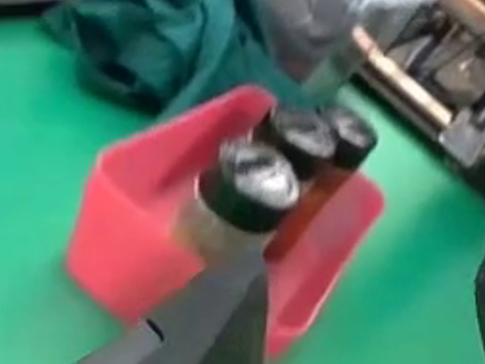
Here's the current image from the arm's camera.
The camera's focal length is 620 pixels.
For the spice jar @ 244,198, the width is 1.6 in.
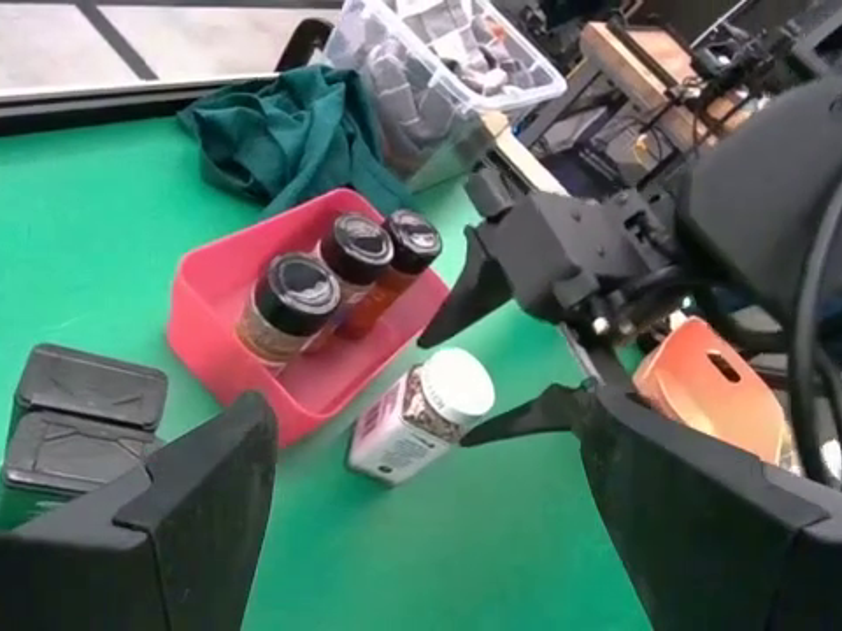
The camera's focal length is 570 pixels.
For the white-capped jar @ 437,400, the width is 2.0 in.
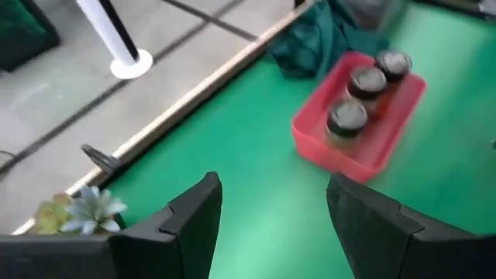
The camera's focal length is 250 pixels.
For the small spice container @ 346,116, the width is 1.7 in.
